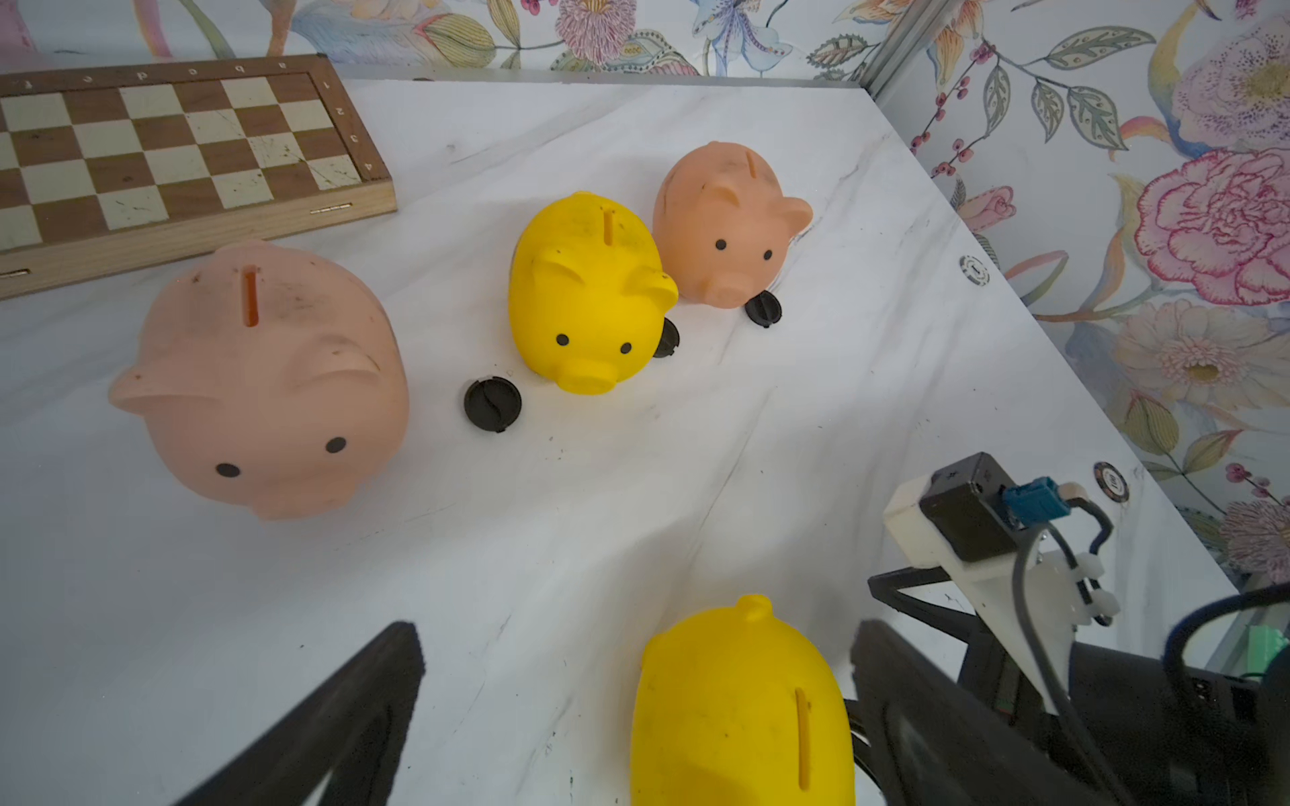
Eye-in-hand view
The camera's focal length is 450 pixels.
Does the yellow piggy bank @ (593, 292) measure less than 4cm from side to side? True or false? false
distance from camera to the chessboard @ (158, 163) (cm)? A rough figure will do. Digits only. 26
Between the peach-pink piggy bank @ (266, 384) and the yellow piggy bank @ (593, 292), which is at greater depth? yellow piggy bank
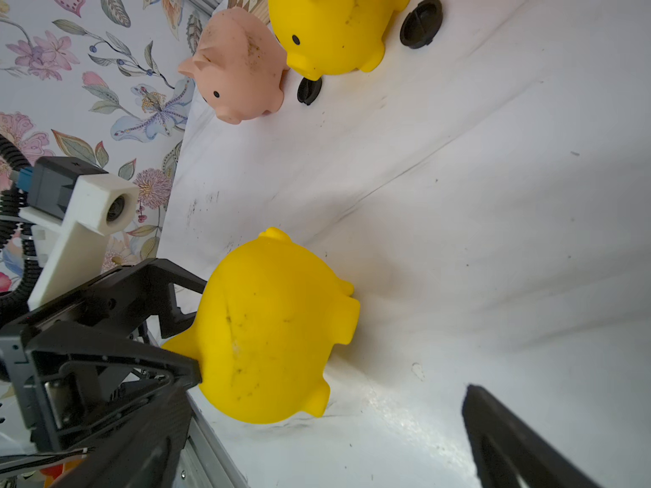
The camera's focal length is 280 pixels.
distance from camera to the yellow piggy bank @ (277, 309) (cm)? A rough figure will do. Digits only. 15
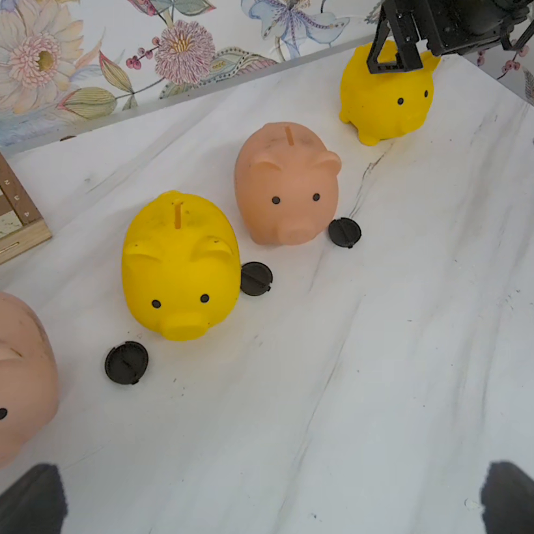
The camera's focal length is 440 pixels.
distance from camera to the yellow piggy bank @ (183, 258) (cm)? A rough figure will do. Digits only. 33
